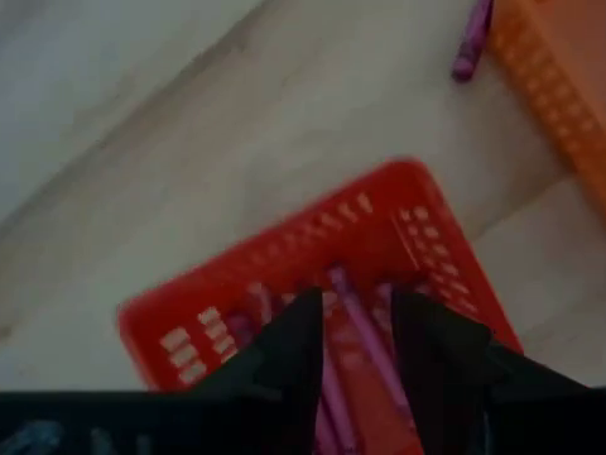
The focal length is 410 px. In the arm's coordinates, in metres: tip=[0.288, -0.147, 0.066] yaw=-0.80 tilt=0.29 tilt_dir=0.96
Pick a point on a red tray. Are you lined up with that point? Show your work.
Red tray: pixel (379, 229)
Where the gripper would land: (358, 266)
Error right in the image ≈ 0.008 m
Error up in the image ≈ 0.016 m
Image right, in the arm's axes = (cos(yaw), sin(yaw)) = (cos(-0.80), sin(-0.80)) = (0.697, -0.717)
Image up, in the arm's axes = (-sin(yaw), cos(yaw)) = (0.717, 0.697)
Move = error right * image right + error up * image up = 0.008 * (0.697, -0.717) + 0.016 * (0.717, 0.697) = (0.017, 0.005) m
Target = tip + move = (0.288, -0.147) + (0.017, 0.005) = (0.305, -0.142) m
Length of the move = sqrt(0.017^2 + 0.005^2) = 0.018 m
Lined up (within 0.02 m)? 0.018 < 0.02, so yes
